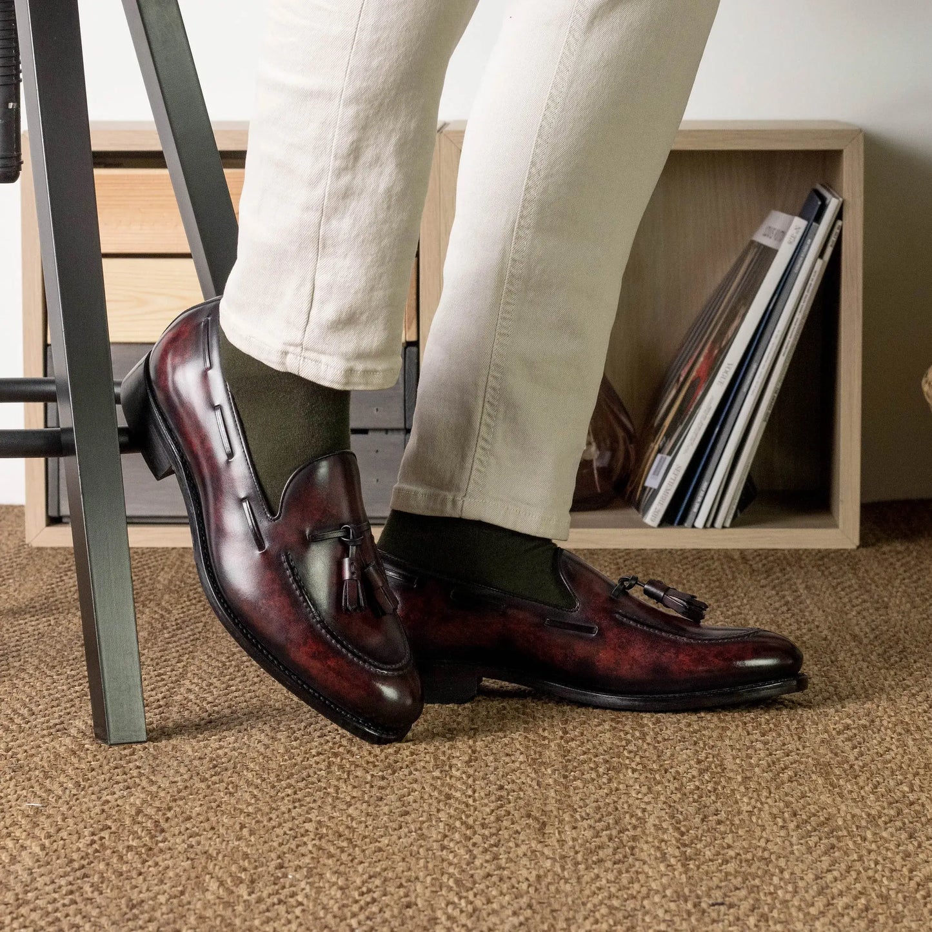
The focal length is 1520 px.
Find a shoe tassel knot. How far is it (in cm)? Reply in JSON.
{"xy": [665, 596], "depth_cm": 95.8}
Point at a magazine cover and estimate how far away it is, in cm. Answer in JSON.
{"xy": [749, 374], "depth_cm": 141.4}
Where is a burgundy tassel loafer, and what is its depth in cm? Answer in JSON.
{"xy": [285, 553], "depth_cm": 87.6}
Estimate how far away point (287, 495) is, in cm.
88.2
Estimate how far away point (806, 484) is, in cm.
163.2
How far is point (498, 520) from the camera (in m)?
0.956
